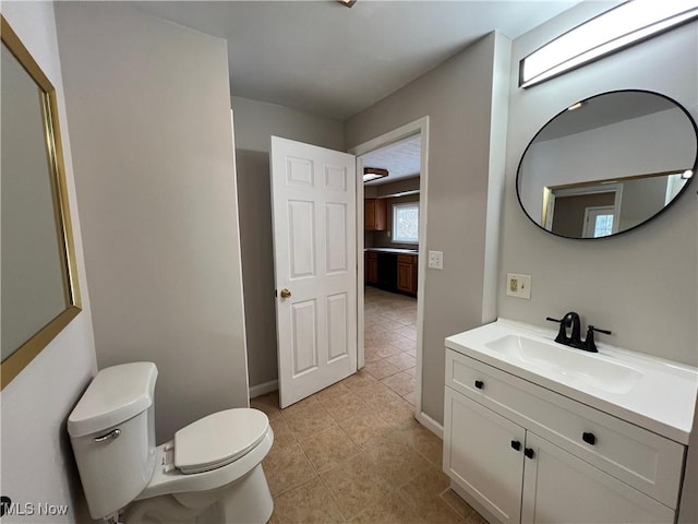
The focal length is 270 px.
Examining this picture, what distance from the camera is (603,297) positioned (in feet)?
3.93

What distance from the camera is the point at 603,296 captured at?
3.92 feet

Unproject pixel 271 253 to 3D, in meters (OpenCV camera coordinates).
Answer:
(-0.65, -0.07, 2.24)

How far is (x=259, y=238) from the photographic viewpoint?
2.16 metres

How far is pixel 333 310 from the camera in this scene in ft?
7.63

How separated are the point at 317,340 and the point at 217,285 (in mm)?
1032

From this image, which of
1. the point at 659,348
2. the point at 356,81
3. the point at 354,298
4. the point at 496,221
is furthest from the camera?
the point at 354,298

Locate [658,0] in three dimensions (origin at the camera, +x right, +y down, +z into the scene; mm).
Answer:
(1116, -943, 978)

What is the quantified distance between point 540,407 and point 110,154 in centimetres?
205

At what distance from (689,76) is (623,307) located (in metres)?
0.87

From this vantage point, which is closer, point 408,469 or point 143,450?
point 143,450

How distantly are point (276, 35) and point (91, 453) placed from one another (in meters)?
1.92

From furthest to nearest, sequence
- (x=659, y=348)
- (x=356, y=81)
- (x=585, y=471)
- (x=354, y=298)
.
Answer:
(x=354, y=298), (x=356, y=81), (x=659, y=348), (x=585, y=471)

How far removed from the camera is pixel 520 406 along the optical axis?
1.06 meters

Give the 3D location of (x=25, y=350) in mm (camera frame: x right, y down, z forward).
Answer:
(-761, 209, 637)

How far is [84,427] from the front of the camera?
85cm

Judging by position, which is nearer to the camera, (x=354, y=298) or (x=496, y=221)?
(x=496, y=221)

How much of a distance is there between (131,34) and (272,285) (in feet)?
5.41

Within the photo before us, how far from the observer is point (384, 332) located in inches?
145

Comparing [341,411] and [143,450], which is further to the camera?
[341,411]

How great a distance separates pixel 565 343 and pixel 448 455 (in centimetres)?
79

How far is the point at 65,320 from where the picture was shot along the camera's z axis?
892 millimetres

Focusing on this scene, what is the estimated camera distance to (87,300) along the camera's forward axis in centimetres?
118
